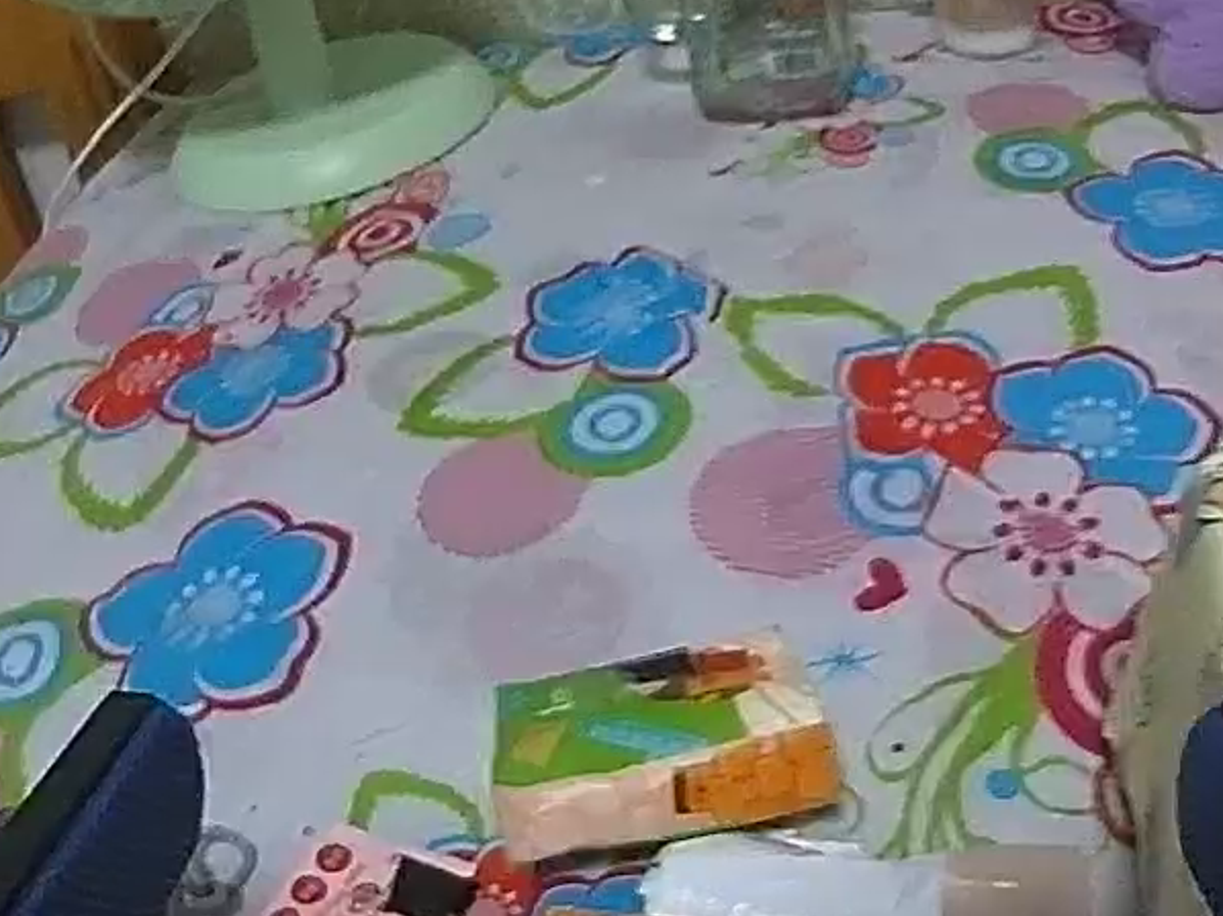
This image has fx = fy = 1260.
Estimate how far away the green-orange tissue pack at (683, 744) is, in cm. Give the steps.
Actual size ≈ 7.0 cm
Edge pixels: (488, 781), (826, 718)
Size in pixels = sqrt((826 - 488)^2 + (781 - 718)^2) = 344 px
Distance = focal length * actual size / size in pixels = 1260 * 7.0 / 344 = 25.6 cm
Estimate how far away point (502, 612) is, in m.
0.336
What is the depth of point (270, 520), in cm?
37.9
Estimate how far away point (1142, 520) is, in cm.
33.1
